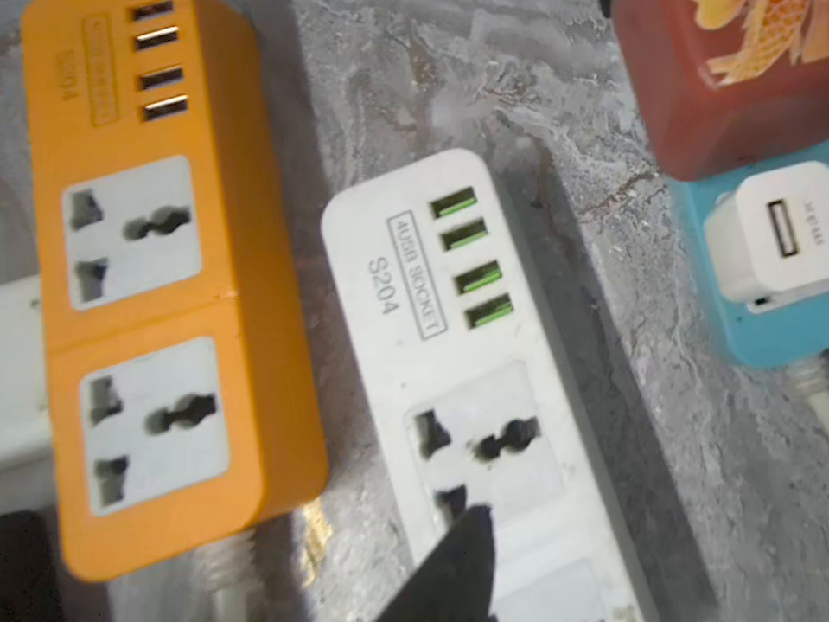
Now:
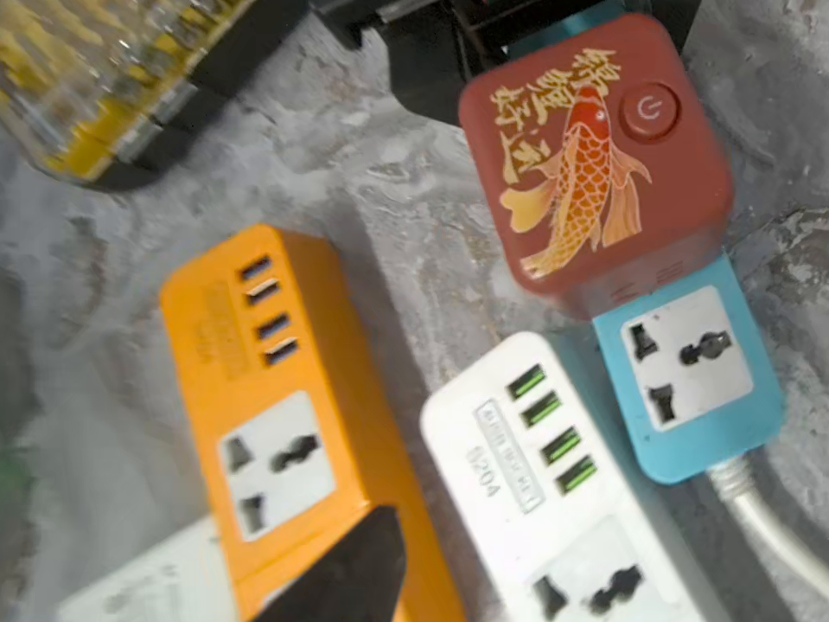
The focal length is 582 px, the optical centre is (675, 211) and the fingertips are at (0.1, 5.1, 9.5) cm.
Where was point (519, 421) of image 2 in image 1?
[437, 242]
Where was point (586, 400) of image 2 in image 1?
[517, 236]
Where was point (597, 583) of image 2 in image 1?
[488, 428]
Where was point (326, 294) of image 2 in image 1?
[234, 66]
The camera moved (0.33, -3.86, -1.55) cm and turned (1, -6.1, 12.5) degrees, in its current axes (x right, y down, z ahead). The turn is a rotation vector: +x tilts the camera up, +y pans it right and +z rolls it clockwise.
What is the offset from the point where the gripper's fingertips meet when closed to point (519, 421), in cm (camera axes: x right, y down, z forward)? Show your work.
Match in image 1: (437, 242)
Lens distortion: small, but non-square pixels can throw off triangulation
Depth by eye: about 18.5 cm
Right of the camera: about -5.0 cm
Down from the camera: about 6.2 cm
From the fingertips = (right, down, depth) - fingertips = (-5.0, 6.2, 18.5) - (0.1, 5.1, 9.5) = (-5.1, 1.1, 9.0) cm
Between the fingers? no
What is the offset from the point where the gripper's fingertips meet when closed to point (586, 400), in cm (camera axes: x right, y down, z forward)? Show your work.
Match in image 1: (517, 236)
Lens distortion: small, but non-square pixels can throw off triangulation
Depth by eye: about 18.9 cm
Right of the camera: about -2.9 cm
Down from the camera: about 5.7 cm
From the fingertips = (right, down, depth) - fingertips = (-2.9, 5.7, 18.9) - (0.1, 5.1, 9.5) = (-3.0, 0.6, 9.4) cm
Between the fingers? no
